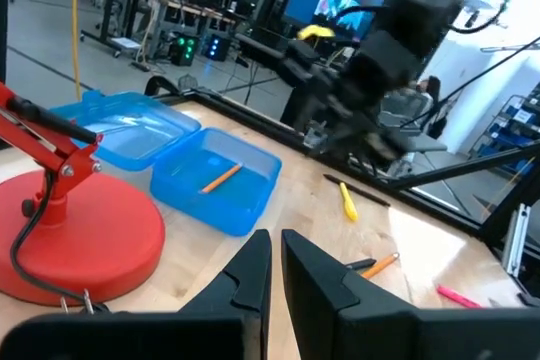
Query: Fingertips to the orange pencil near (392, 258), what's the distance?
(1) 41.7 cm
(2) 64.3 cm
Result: (1) 41.7 cm
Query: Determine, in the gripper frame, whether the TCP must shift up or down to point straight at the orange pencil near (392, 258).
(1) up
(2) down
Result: (2) down
